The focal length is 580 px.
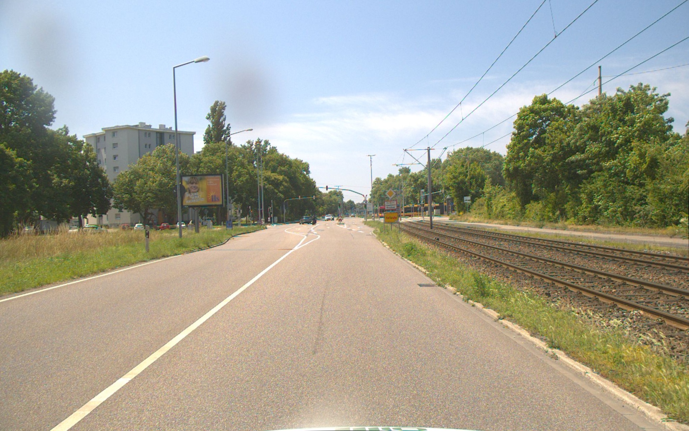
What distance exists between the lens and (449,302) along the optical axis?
10703 millimetres

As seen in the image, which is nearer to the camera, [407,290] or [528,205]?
[407,290]

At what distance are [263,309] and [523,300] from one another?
449 centimetres

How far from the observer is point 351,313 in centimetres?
935

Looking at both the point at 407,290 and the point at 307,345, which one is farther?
the point at 407,290

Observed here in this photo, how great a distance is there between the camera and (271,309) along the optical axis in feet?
32.3

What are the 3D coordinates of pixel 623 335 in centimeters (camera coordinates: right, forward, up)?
(323, 685, -139)

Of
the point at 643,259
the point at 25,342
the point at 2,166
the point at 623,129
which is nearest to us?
the point at 25,342

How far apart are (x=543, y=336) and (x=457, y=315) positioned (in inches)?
81.1

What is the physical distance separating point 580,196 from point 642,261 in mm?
30147

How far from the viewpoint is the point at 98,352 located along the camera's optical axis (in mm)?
6702

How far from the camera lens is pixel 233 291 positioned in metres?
12.0

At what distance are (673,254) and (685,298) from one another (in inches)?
360

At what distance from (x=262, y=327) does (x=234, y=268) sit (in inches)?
363

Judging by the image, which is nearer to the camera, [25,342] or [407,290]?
[25,342]

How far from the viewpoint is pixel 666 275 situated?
523 inches

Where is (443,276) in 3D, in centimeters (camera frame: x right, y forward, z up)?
(228, 1415, -148)

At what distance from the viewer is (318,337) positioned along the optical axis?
293 inches

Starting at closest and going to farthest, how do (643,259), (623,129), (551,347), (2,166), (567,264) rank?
(551,347)
(567,264)
(643,259)
(623,129)
(2,166)

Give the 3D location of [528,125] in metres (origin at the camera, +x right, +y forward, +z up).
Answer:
(17.20, 55.86, 7.90)

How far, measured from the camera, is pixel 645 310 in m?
8.67

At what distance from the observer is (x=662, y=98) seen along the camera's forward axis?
39835 mm

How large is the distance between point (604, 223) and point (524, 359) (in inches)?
1403
